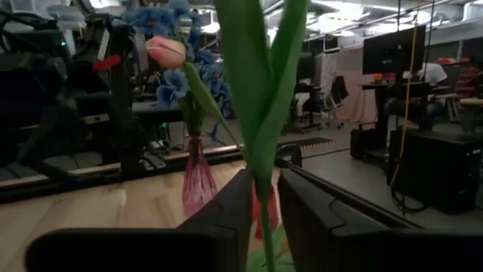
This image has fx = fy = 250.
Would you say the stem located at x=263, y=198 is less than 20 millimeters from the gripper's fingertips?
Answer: Yes
